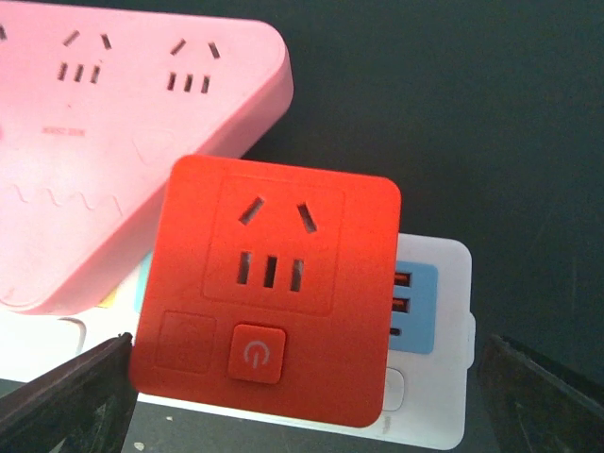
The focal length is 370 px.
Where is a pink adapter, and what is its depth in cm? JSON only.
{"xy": [111, 93], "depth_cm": 12.9}
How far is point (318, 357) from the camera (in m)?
0.081
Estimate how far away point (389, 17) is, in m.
0.201
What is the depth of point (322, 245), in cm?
8.6
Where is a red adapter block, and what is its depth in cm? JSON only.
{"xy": [265, 316], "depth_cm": 8.3}
